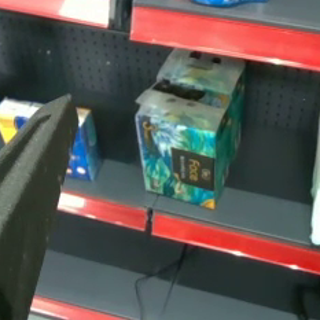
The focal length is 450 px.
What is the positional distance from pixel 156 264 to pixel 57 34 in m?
0.56

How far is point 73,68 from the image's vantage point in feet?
3.21

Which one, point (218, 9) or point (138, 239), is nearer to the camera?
point (218, 9)

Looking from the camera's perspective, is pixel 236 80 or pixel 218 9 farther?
pixel 236 80

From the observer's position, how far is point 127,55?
912 millimetres

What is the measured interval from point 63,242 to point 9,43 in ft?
1.58

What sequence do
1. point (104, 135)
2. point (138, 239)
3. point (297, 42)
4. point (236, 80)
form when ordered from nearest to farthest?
point (297, 42), point (236, 80), point (104, 135), point (138, 239)

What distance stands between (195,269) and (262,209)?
0.36m

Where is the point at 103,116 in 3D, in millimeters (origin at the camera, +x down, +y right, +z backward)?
(-91, -113, -955)

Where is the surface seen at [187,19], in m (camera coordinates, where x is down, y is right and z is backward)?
(-0.159, 0.032, -0.507)

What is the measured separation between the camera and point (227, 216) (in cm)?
77.2

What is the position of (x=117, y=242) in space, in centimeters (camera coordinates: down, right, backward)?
(20.3, -10.0, -114.1)

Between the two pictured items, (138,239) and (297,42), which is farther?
(138,239)

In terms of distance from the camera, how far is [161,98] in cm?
69.6

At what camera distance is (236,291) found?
40.91 inches

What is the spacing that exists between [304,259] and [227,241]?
129mm

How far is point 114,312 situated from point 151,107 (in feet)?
1.72

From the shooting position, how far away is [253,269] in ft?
3.54

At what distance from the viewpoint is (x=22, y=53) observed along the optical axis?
1.00 m

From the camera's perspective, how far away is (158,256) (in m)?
1.11

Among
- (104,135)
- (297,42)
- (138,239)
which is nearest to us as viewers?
(297,42)

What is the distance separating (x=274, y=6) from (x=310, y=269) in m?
0.44

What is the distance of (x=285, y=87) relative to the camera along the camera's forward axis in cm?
84.7
